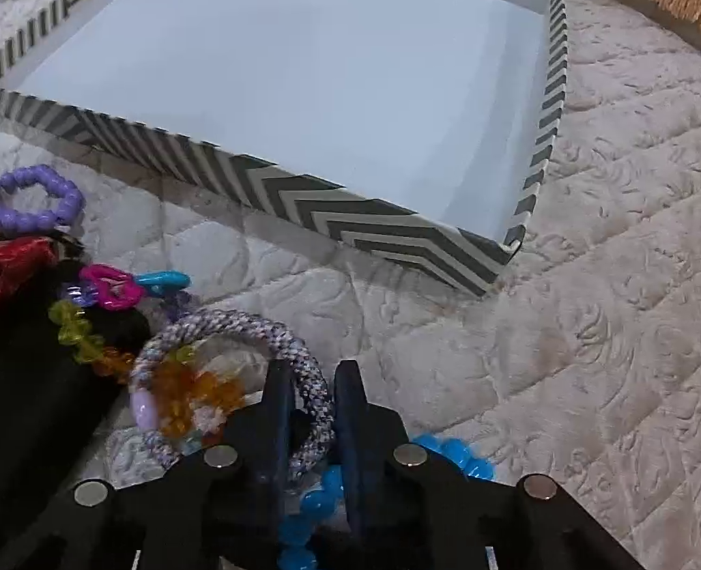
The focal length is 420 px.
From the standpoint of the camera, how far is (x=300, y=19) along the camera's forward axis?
211 mm

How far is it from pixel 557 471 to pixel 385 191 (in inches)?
4.71

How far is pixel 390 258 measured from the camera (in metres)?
0.145

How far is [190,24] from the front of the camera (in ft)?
0.708

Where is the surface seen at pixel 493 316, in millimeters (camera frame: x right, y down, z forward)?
(50, 11, 141)

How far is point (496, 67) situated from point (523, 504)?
0.204 meters

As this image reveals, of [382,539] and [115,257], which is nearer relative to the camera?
[382,539]

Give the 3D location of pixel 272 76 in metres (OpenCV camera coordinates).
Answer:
(-0.037, -0.104, 0.189)

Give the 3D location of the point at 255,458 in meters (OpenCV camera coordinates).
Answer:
(-0.019, 0.036, 0.081)

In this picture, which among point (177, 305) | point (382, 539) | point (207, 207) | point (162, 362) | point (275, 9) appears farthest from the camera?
point (275, 9)

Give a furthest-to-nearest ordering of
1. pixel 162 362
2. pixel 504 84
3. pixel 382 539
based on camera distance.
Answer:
pixel 504 84 → pixel 162 362 → pixel 382 539

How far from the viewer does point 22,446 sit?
0.293ft

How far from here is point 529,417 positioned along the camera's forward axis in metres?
0.126

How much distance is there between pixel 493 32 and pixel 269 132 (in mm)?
150

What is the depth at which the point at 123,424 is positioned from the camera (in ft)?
0.402

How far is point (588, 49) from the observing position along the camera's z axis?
21.1cm

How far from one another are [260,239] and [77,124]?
0.106m

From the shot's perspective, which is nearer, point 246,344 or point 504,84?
point 246,344

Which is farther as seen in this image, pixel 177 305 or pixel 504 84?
pixel 504 84

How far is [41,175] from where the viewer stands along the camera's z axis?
0.542 ft

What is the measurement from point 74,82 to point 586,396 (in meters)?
0.315

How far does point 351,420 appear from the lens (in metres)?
0.095

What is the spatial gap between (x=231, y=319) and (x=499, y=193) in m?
0.112
